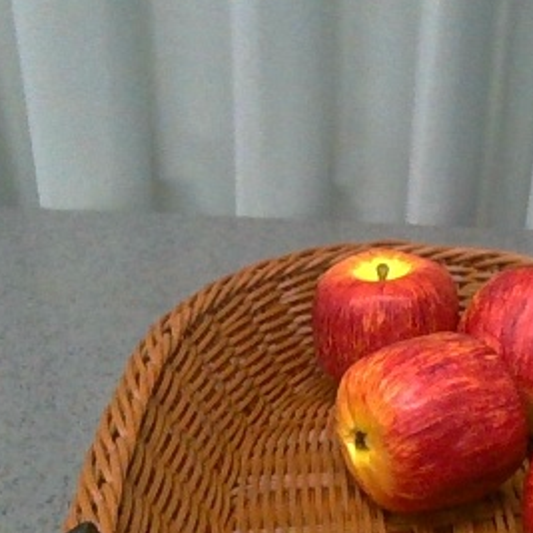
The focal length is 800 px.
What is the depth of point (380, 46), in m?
0.608
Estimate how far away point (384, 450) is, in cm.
28.4
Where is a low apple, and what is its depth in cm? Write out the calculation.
Position in the image: (380, 296)
Edges: (312, 330), (448, 273)
Span in the image = sqrt((448 - 312)^2 + (330 - 273)^2) = 147 px
True span: about 6.6 cm
Distance from the camera = focal length * true span / span in the image = 800 * 6.6 / 147 = 35.9 cm
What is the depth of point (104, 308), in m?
0.491
